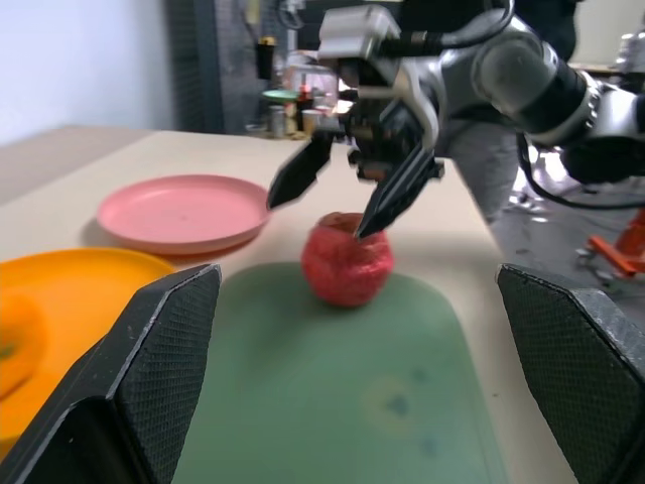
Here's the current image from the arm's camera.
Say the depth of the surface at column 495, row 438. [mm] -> approximately 224mm
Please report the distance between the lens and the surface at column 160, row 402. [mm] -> approximately 66mm
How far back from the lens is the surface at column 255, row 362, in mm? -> approximately 263mm
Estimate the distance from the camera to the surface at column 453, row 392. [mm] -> approximately 251mm
